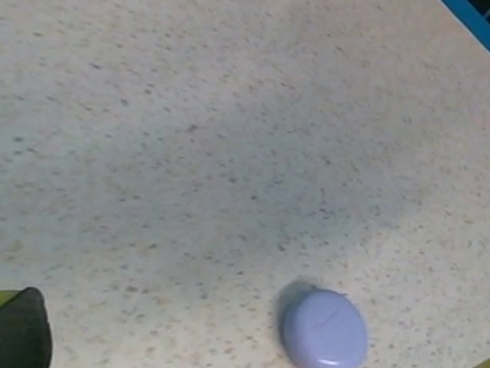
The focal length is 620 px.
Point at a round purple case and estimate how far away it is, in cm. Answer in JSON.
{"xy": [322, 330], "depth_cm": 33.4}
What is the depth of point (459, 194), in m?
0.494
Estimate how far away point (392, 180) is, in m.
0.467
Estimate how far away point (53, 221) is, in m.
0.324
